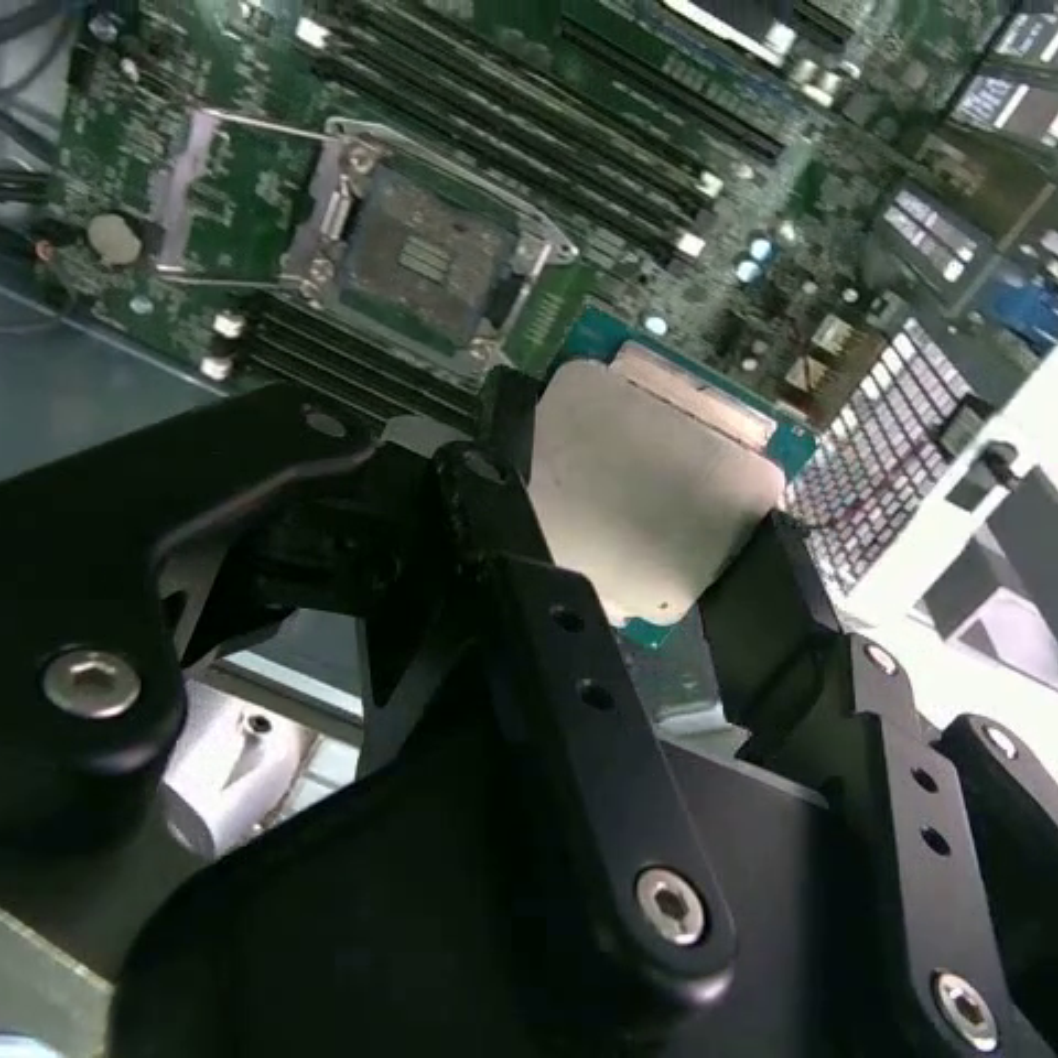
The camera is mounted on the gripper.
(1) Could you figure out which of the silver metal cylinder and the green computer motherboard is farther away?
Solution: The silver metal cylinder.
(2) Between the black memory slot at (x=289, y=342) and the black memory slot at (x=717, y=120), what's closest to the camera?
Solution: The black memory slot at (x=717, y=120).
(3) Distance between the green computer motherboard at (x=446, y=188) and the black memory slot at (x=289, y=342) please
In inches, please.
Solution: 3.7 inches.
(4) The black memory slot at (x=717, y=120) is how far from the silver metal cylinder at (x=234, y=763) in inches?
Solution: 14.9 inches.
